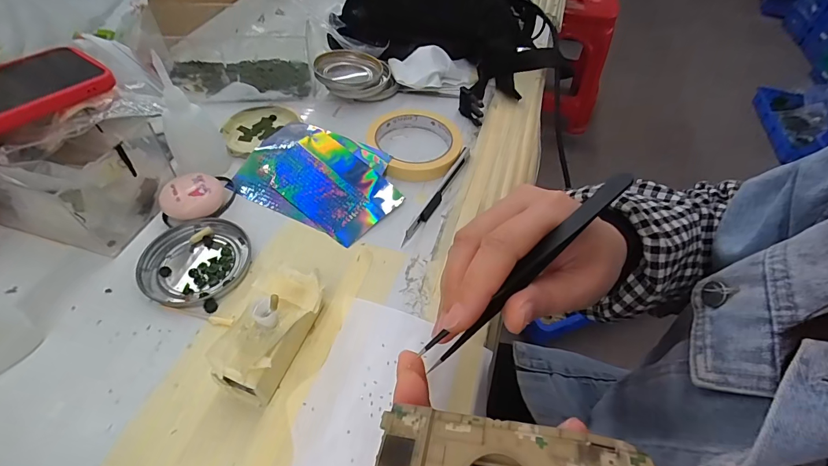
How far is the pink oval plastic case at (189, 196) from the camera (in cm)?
33.1
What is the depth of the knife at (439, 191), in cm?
36.1
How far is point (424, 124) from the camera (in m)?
0.394
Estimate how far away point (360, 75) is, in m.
0.450
